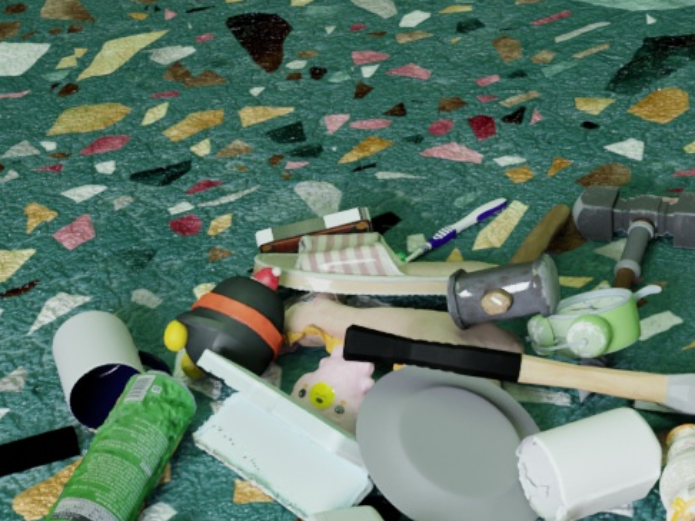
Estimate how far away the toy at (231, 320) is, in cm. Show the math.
Edges: (165, 330), (283, 329)
True span ≈ 11.6 cm
Apparent span = √((283 − 165)² + (330 − 329)²) = 118 px
Focal length ≈ 1310 px
Depth = focal length × true span ÷ apparent span = 1310 × 11.6 ÷ 118 = 128.8 cm
